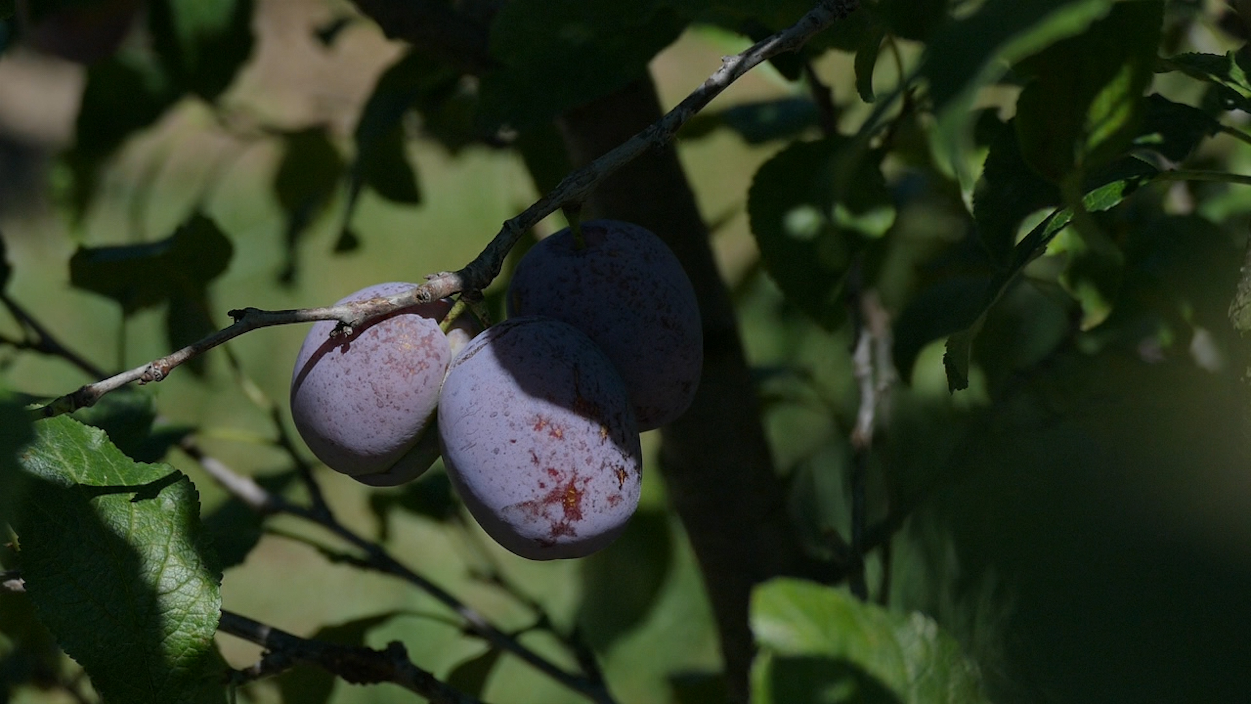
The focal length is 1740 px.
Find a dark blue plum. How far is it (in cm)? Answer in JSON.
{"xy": [621, 308], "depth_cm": 35.6}
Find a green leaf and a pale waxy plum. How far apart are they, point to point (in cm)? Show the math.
Green leaf: pixel (119, 566), depth: about 34.4 cm
Pale waxy plum: pixel (539, 440), depth: about 33.4 cm
Offset in the image plane: about 8.7 cm
Depth offset = 34.4 - 33.4 = 1.0 cm
Straight-line distance = sqrt(offset in the image plane^2 + depth offset^2) = sqrt(8.7^2 + 1.0^2) = 8.8 cm
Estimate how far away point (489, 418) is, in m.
0.34
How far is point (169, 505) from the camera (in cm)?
35.4
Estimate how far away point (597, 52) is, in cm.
41.7
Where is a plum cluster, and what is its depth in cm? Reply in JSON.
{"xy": [517, 390], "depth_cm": 33.5}
